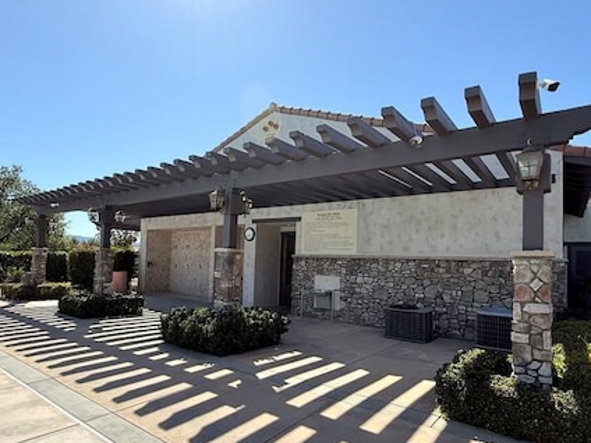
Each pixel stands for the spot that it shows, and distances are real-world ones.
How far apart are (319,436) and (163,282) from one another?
14957 mm

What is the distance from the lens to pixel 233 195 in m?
7.65

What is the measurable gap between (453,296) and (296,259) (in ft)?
15.1

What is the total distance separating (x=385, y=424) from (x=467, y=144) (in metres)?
3.49

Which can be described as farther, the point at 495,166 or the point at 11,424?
the point at 495,166

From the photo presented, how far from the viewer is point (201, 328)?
6647mm

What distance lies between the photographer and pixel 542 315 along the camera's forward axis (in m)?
4.05

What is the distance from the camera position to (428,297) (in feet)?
28.6

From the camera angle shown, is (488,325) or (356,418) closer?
(356,418)

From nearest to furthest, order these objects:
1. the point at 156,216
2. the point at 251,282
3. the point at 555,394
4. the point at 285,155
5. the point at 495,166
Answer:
the point at 555,394, the point at 285,155, the point at 495,166, the point at 251,282, the point at 156,216

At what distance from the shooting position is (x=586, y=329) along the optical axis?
18.5ft

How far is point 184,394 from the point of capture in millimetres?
4651

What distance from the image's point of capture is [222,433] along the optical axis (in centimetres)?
366

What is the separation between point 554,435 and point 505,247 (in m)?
5.03

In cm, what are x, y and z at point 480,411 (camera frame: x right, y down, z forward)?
(194, 200, 383)

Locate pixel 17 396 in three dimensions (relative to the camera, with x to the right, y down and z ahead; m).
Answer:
(-3.38, 2.14, 4.67)

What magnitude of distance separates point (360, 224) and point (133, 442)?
24.6 ft

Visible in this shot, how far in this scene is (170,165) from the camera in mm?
7888

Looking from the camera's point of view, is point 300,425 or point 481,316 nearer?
point 300,425

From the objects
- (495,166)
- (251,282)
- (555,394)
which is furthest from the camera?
(251,282)

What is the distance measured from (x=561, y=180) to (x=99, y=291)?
11811mm

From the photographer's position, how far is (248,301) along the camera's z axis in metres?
12.4

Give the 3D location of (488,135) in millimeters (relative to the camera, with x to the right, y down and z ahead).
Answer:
(2375, -1041, 4705)
